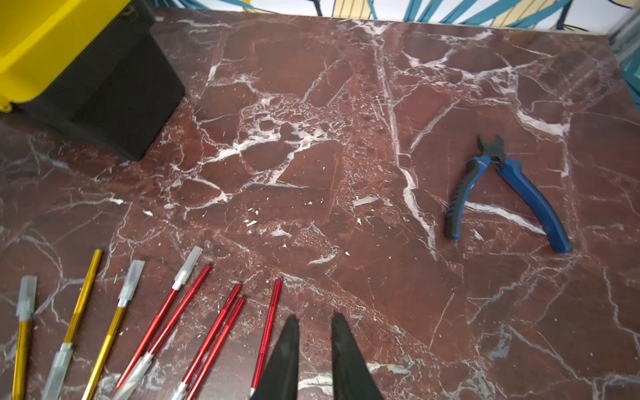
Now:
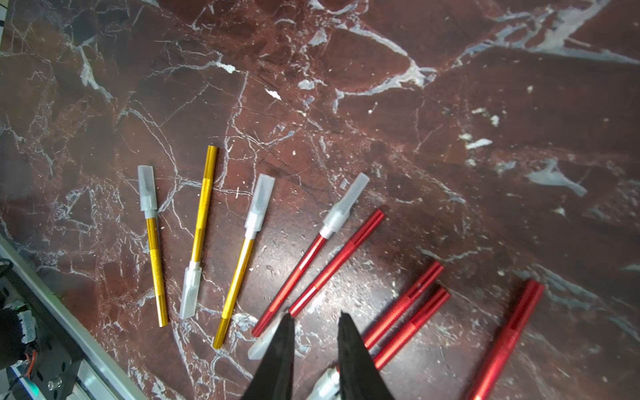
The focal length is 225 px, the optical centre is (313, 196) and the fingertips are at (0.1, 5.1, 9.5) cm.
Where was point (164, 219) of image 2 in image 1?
[40, 319]
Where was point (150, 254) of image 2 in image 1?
[16, 356]
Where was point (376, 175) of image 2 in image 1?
[207, 247]
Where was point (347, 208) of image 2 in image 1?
[190, 269]
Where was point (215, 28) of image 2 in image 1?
[111, 180]
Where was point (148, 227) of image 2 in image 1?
[19, 330]
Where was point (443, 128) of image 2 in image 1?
[237, 218]
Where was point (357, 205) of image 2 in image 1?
[197, 266]
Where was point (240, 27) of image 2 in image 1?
[129, 179]
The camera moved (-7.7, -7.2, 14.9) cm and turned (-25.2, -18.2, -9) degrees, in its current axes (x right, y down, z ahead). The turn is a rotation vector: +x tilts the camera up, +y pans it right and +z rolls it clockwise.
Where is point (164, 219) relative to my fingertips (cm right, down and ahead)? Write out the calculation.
Match in image 1: (40, 319)
Lens distortion: small, but non-square pixels can throw off triangulation
Depth ≈ 21.5 cm
Right of the camera ≈ -14.3 cm
Down from the camera ≈ 2.0 cm
From the fingertips = (right, down, depth) − fingertips = (-14.3, 2.0, 21.5) − (0.1, 5.1, 9.5) = (-14.4, -3.1, 12.0) cm
Between the fingers? no
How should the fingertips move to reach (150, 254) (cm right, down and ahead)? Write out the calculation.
Match in image 1: (16, 356)
Lens distortion: small, but non-square pixels can throw off triangulation
Depth ≈ 21.2 cm
Right of the camera ≈ -15.4 cm
Down from the camera ≈ 5.1 cm
From the fingertips = (right, down, depth) − fingertips = (-15.4, 5.1, 21.2) − (0.1, 5.1, 9.5) = (-15.5, 0.0, 11.7) cm
Between the fingers? no
